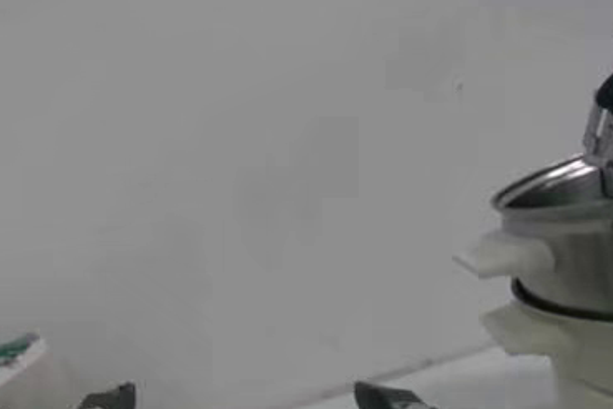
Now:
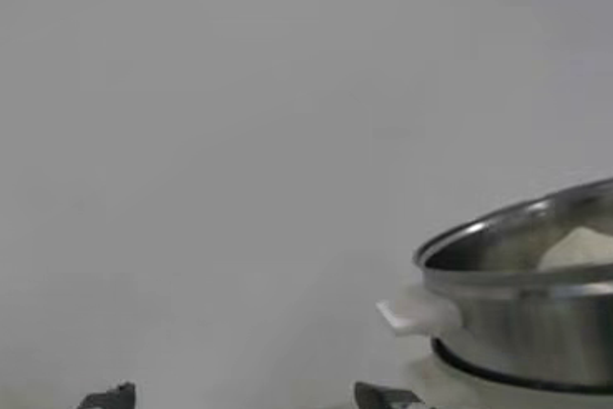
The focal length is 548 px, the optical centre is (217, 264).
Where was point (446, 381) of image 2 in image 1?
[534, 326]
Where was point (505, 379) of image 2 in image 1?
[601, 317]
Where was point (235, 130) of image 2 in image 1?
[288, 92]
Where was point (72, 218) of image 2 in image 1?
[127, 188]
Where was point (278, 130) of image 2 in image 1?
[332, 89]
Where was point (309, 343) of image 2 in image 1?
[369, 306]
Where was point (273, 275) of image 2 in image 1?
[330, 238]
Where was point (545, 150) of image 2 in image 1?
out of view
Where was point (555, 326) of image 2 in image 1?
out of view
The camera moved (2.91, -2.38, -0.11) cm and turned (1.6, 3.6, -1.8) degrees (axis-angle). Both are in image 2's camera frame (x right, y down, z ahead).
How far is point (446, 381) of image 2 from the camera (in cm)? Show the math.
Match in image 1: (534, 326)
Lens distortion: small
Corrected for the turn = (534, 326) rotated by (-1.6, -3.6, 1.8) degrees = (488, 348)
Shift in x = 488 - 446 = 42 px
Pixels from centre = 488 - 217 = 271 px
Depth = (focal length · move right - pixels from centre · move ahead) / shift = (548 · 2.91 - 271 · (-0.11)) / 42 = (1594.68 - (-29.81)) / 42 = 1624.49 / 42 = 38.7 cm
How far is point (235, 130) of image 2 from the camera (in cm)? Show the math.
Match in image 1: (288, 92)
Lens distortion: small
Corrected for the turn = (288, 92) rotated by (-1.6, -3.6, 1.8) degrees = (258, 111)
Shift in x = 258 - 235 = 23 px
Pixels from centre = 258 - 217 = 41 px
Depth = (focal length · move right - pixels from centre · move ahead) / shift = (548 · 2.91 - 41 · (-0.11)) / 23 = (1594.68 - (-4.51)) / 23 = 1599.19 / 23 = 69.5 cm
